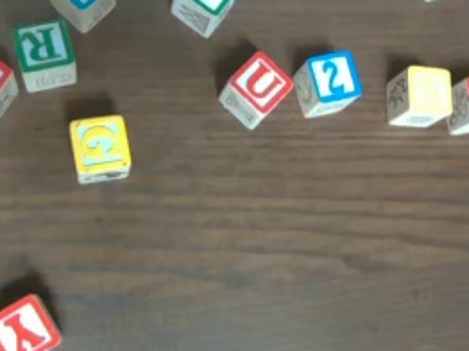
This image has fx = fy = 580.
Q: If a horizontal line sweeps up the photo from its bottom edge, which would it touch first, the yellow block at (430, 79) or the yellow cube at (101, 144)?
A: The yellow cube
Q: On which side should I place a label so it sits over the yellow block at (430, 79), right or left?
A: Right
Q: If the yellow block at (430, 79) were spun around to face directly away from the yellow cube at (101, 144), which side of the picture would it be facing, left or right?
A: Right
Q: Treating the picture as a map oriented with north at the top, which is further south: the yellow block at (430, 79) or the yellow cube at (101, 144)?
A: The yellow cube
